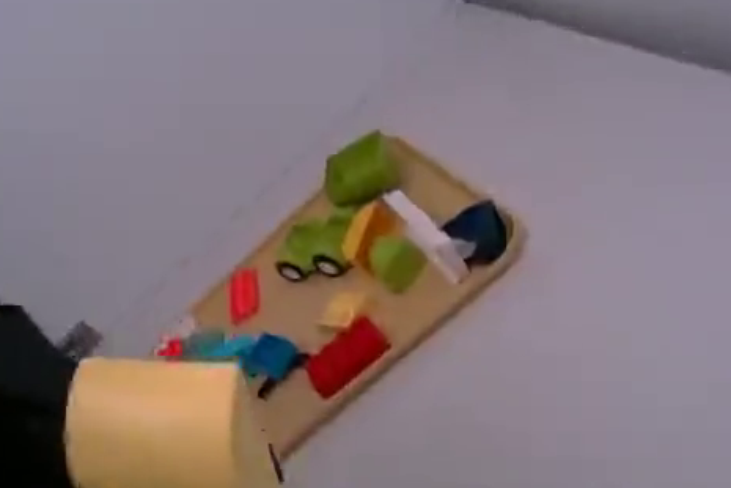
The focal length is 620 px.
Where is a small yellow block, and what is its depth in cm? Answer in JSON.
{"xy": [345, 306], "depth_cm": 50.2}
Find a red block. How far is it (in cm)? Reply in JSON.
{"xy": [359, 345], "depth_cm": 46.3}
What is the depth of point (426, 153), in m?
0.599
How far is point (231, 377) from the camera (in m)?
0.112
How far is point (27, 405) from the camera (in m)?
0.142
